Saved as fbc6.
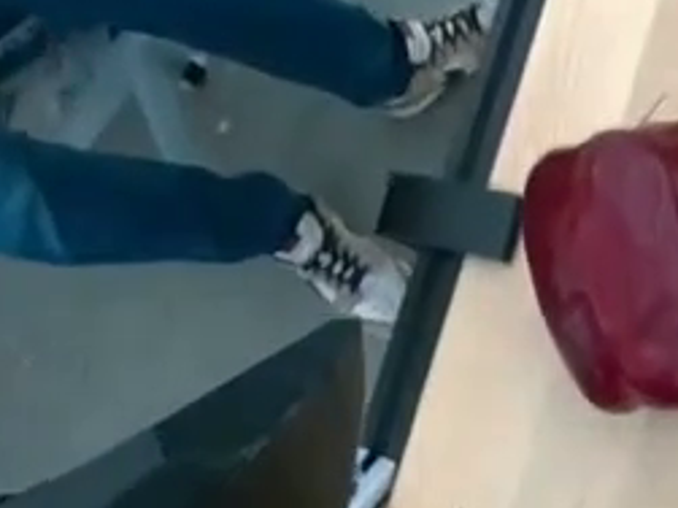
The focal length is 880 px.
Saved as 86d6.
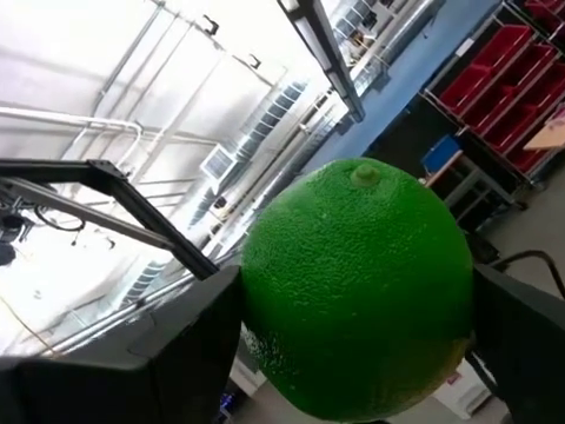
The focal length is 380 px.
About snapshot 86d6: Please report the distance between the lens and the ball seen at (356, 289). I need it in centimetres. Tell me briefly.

Roughly 8.2 centimeters from the viewpoint.

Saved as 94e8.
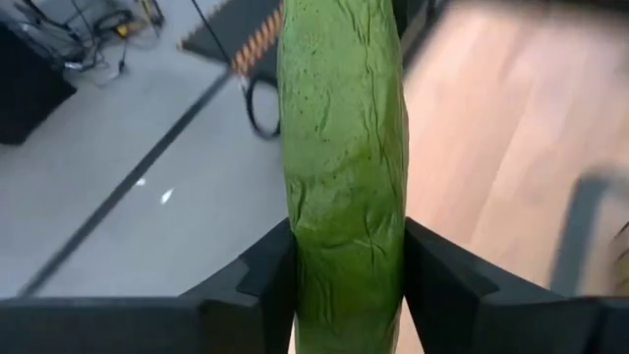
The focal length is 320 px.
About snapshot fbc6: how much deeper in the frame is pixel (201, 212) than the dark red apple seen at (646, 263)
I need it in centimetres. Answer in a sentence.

I'd say 86.7 centimeters.

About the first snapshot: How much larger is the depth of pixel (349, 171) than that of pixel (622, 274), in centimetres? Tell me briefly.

Looks like 115.7 centimeters.

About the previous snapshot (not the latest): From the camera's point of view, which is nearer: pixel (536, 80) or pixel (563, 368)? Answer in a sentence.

The nearer one is pixel (563, 368).

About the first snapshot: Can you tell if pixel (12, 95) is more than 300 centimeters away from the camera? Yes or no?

no

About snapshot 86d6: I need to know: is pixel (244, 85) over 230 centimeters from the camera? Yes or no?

yes

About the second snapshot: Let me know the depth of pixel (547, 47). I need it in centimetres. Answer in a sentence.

I'd estimate 368.8 centimeters.

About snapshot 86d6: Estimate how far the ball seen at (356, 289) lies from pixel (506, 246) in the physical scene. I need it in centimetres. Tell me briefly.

Just about 409.7 centimeters.

